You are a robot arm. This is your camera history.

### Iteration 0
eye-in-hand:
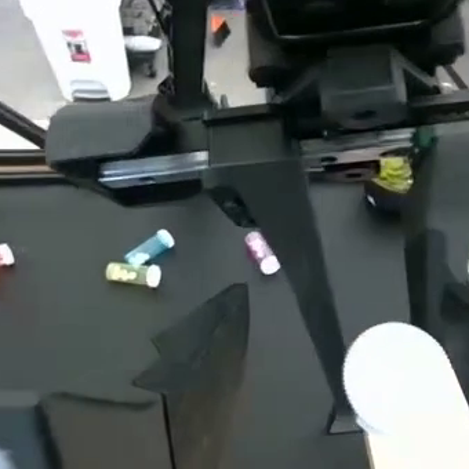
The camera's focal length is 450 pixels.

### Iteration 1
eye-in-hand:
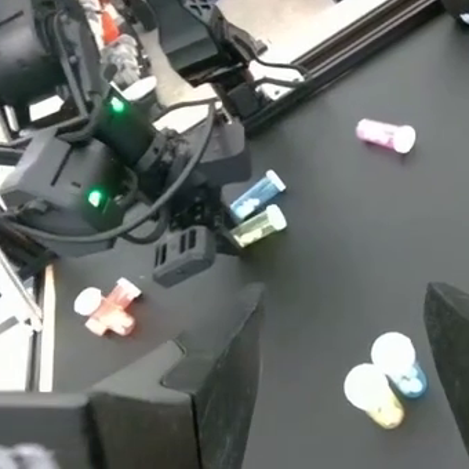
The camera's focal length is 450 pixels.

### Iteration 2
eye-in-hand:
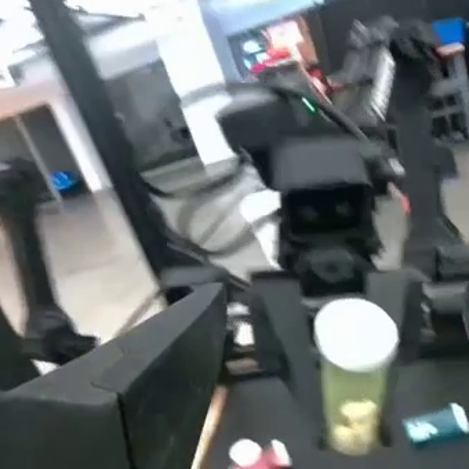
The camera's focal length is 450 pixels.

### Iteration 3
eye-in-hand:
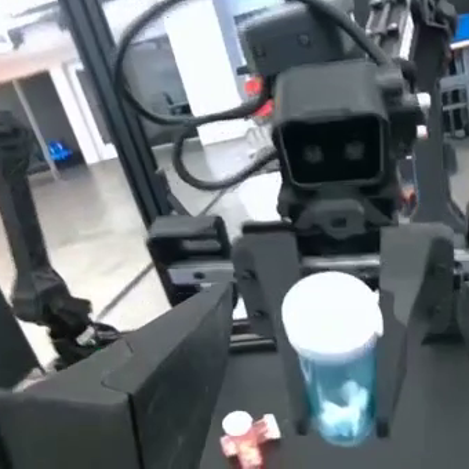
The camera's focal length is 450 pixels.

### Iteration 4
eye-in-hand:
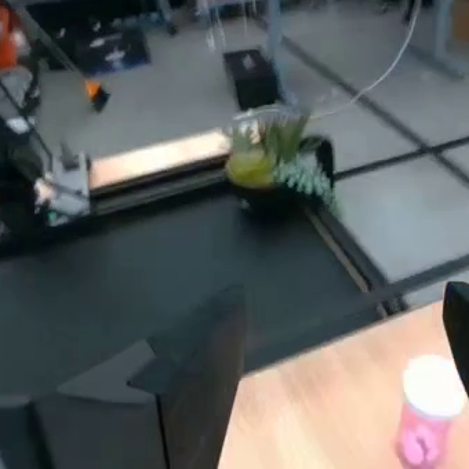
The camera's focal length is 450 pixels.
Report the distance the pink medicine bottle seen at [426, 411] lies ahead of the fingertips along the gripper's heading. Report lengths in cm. 4.6 cm
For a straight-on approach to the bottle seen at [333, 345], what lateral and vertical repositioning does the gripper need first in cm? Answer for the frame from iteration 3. Left by 0.2 cm and down by 1.6 cm
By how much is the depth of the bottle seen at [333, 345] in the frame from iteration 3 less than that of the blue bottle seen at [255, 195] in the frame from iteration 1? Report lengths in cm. 38.4 cm
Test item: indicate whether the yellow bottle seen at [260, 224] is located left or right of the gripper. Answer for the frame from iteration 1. Left
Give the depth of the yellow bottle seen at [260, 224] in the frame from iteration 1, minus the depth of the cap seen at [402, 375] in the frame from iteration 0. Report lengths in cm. 36.3 cm
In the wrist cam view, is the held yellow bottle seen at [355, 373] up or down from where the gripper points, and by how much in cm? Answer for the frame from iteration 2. Down by 4.5 cm
